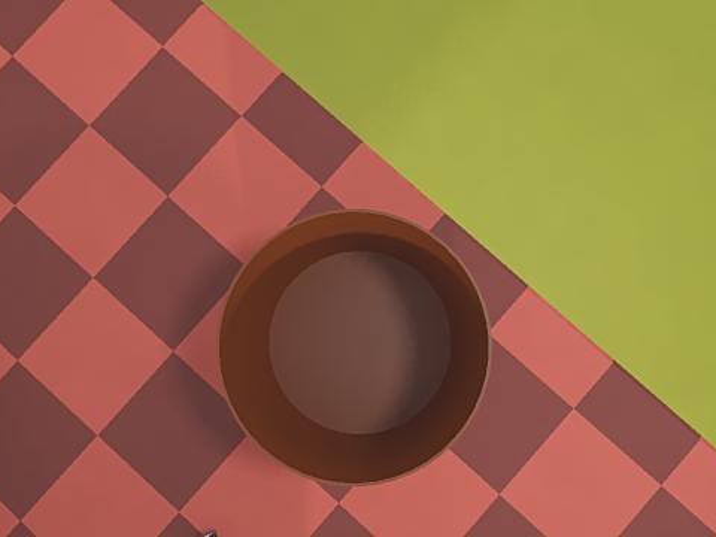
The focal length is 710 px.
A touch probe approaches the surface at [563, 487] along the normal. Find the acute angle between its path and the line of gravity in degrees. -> Roughly 0 degrees
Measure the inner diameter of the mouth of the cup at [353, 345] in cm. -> Roughly 9.0cm
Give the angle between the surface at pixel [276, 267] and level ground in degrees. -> Roughly 83 degrees
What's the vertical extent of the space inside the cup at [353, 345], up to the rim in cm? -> Roughly 6.3cm
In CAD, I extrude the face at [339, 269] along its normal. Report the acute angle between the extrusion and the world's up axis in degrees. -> Roughly 0 degrees
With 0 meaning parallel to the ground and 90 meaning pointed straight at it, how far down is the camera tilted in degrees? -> Roughly 85 degrees
